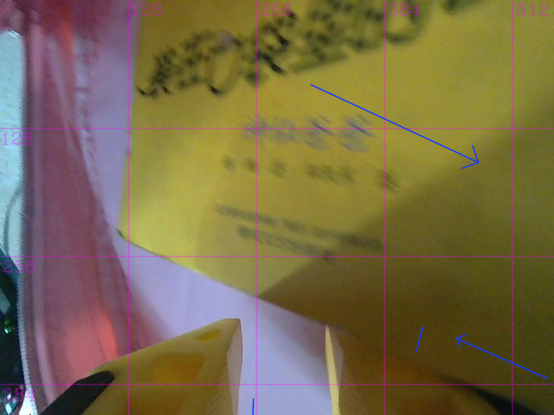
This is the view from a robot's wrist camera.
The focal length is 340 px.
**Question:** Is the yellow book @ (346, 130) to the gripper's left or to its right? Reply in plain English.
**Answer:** That's right.

